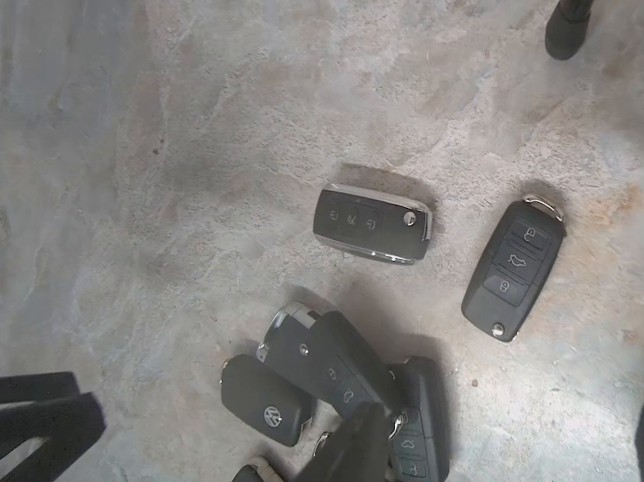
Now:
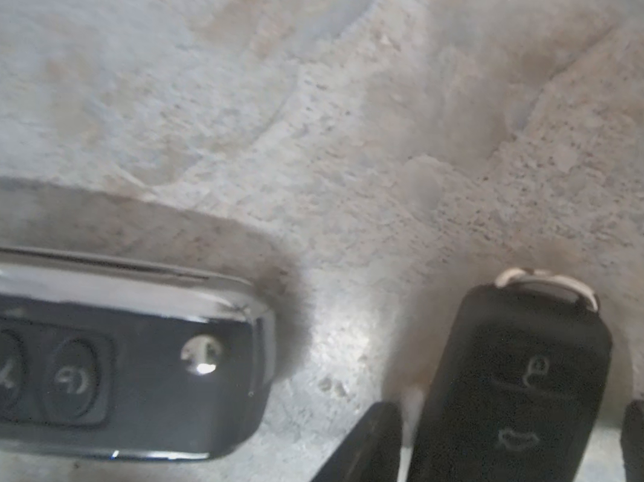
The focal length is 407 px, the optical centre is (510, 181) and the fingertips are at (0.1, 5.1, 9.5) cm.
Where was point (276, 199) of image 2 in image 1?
[436, 171]
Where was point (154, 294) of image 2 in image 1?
[397, 197]
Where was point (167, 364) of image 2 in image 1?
[398, 221]
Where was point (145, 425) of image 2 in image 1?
[390, 244]
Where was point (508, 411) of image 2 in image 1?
[515, 248]
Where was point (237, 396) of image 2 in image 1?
[419, 238]
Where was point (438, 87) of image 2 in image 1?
[496, 126]
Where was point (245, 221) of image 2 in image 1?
[424, 179]
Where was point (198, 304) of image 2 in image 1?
[410, 201]
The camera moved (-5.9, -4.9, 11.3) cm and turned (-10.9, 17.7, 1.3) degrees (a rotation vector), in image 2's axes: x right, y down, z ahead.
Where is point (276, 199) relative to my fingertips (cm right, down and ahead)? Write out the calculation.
Match in image 1: (436, 171)
Lens distortion: small
With the camera's turn undone = (436, 171) rotated by (10.9, -17.7, -1.3) degrees = (288, 89)
Shift in y = 89 - 199 = -110 px
Pixels from centre = 89 - 181 = -92 px
Depth = (focal length · move down - pixels from centre · move ahead) / shift = (407 · (-4.9) - (-92) · 11.3) / (-110) = (-1994.3 - (-1039.6)) / (-110) = -954.7 / (-110) = 8.7 cm
Right of the camera = (x - centre x) · depth / focal length = (276 - 510) · 8.7 / 407 = -5.0 cm
Down from the camera = (y - centre y) · depth / focal length = (199 - 181) · 8.7 / 407 = 0.4 cm
Offset = (right, down, depth) - fingertips = (-5.0, 0.4, 8.7) - (0.1, 5.1, 9.5) = (-5.1, -4.7, -0.8) cm
Between the fingers? no
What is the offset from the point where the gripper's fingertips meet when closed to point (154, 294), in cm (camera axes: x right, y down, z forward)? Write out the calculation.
Match in image 1: (397, 197)
Lens distortion: small
With the camera's turn undone = (397, 197) rotated by (10.9, -17.7, -1.3) degrees = (240, 120)
Shift in y = 120 - 294 = -174 px
Pixels from centre = 120 - 181 = -61 px
Depth = (focal length · move down - pixels from centre · move ahead) / shift = (407 · (-4.9) - (-61) · 11.3) / (-174) = (-1994.3 - (-689.3)) / (-174) = -1305 / (-174) = 7.5 cm
Right of the camera ≈ -6.5 cm
Down from the camera ≈ 1.9 cm
Offset = (right, down, depth) - fingertips = (-6.5, 1.9, 7.5) - (0.1, 5.1, 9.5) = (-6.6, -3.2, -2.0) cm
Between the fingers? no
